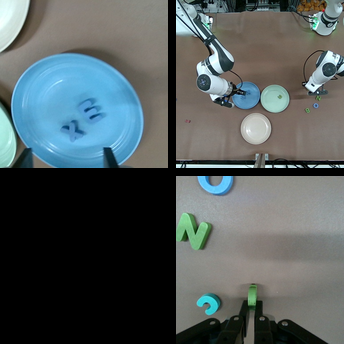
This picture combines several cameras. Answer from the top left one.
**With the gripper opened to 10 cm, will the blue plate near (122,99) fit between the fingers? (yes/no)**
no

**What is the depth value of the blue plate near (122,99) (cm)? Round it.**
The depth is 24 cm.

